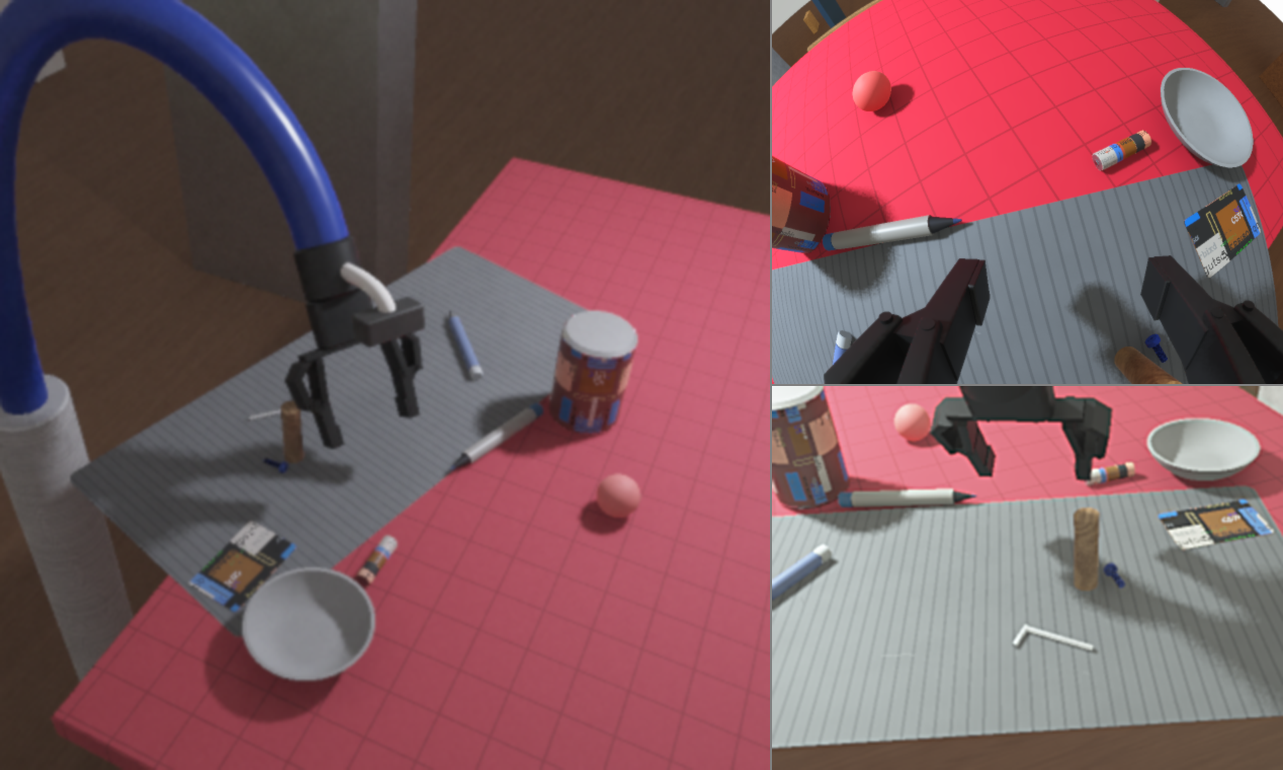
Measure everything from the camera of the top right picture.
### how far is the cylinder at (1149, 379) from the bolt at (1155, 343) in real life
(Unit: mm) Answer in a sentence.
A straight line from the bolt at (1155, 343) to the cylinder at (1149, 379) would be 50 millimeters long.

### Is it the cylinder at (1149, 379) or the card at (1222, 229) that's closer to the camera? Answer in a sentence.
Of the cylinder at (1149, 379) and the card at (1222, 229), nearest the camera position is the cylinder.

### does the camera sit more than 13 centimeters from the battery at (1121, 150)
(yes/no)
Yes

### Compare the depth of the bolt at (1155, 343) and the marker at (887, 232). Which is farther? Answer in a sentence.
Looking at the bolt at (1155, 343) and the marker at (887, 232), the one further back is the marker.

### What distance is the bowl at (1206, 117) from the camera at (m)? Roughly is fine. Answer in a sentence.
The range from the camera to the bowl at (1206, 117) is 0.19 meters.

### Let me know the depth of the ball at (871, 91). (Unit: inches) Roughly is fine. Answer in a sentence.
The distance between the lens and the ball at (871, 91) is 7 inches.

